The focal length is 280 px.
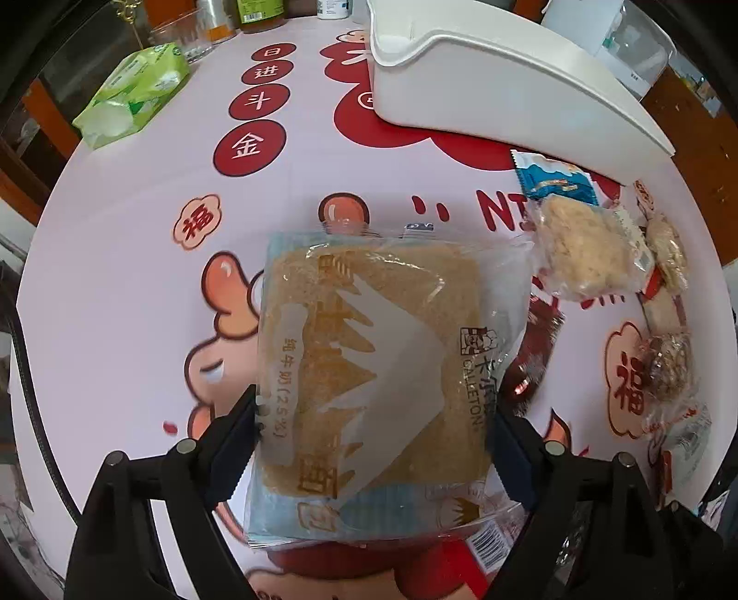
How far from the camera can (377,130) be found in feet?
0.566

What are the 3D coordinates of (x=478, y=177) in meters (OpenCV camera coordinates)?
(0.076, -0.092, 0.167)

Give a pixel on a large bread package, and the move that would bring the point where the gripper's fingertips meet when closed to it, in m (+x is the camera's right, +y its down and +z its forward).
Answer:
(369, 350), offset (0.001, -0.022, -0.032)

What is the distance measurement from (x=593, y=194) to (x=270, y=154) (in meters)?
0.240

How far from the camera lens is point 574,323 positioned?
0.143 metres

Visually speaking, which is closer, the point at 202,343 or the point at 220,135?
the point at 202,343

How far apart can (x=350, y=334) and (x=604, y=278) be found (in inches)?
6.17

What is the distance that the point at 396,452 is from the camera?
91mm

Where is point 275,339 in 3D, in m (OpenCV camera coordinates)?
(-0.033, 0.009, 0.098)

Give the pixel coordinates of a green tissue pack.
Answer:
(134, 93)

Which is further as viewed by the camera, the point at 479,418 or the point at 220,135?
the point at 220,135

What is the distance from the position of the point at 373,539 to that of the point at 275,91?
0.310 meters

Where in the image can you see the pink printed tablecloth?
(138, 276)

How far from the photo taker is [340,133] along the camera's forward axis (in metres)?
0.170

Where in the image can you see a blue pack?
[553,180]

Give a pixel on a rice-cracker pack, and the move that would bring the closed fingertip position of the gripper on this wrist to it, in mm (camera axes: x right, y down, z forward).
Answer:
(581, 249), offset (123, -71, -4)

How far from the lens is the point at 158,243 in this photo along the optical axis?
0.140 metres

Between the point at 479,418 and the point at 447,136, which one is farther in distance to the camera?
the point at 447,136

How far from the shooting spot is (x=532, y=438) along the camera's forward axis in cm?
7.4

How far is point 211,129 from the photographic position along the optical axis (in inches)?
6.68

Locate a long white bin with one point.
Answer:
(507,83)

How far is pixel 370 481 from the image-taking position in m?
0.087

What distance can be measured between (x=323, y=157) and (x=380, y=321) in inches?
4.89
